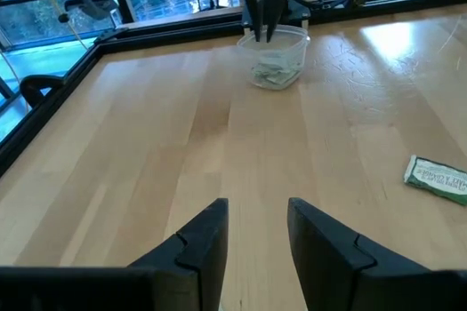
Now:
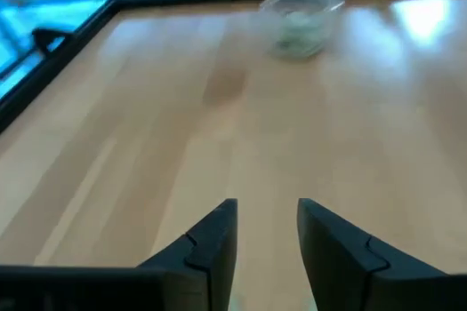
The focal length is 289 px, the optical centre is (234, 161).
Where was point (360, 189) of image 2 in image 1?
[343, 213]
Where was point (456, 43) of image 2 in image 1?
[421, 64]
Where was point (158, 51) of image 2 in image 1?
[144, 91]
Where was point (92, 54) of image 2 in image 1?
[80, 98]
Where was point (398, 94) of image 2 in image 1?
[372, 118]
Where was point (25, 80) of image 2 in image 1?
[17, 129]
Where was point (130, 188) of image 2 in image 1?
[124, 230]
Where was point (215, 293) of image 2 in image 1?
on the gripper
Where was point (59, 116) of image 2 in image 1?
[51, 162]
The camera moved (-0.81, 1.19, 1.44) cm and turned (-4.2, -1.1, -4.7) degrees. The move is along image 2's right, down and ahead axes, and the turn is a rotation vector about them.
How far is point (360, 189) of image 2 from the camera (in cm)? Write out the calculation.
Same point in image 1: (343, 213)
Lens distortion: small
Corrected for the turn = (343, 213) rotated by (4.2, 1.1, 4.7) degrees = (344, 201)
Parallax in x = 344 - 360 = -16 px
Pixels from centre = 344 - 234 = 110 px
Depth = (focal length * move right - pixels from centre * move ahead) / parallax = (289 * (-0.81) - 110 * 1.44) / (-16) = (-234.09 - 158.4) / (-16) = -392.49 / (-16) = 24.5 cm
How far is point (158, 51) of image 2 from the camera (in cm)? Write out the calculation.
Same point in image 1: (144, 91)
Lens distortion: small
Corrected for the turn = (144, 91) rotated by (4.2, 1.1, 4.7) degrees = (155, 62)
Parallax in y = 62 - 51 = 11 px
Pixels from centre = 62 - 161 = -99 px
Depth = (focal length * move down - pixels from centre * move ahead) / parallax = (289 * 1.19 - (-99) * 1.44) / 11 = (343.91 - (-142.56)) / 11 = 486.47 / 11 = 44.2 cm
